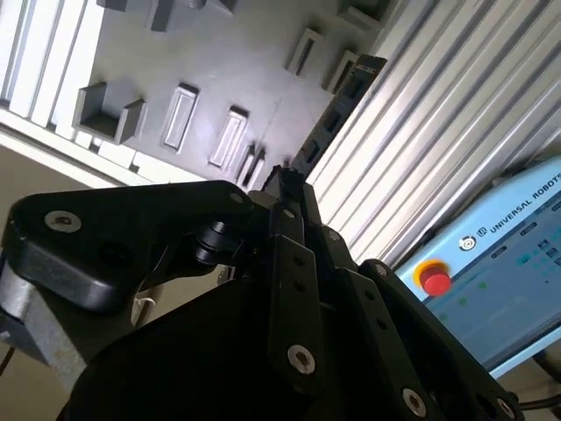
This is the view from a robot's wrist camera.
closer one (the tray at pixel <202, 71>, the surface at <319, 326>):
The surface at <319, 326>
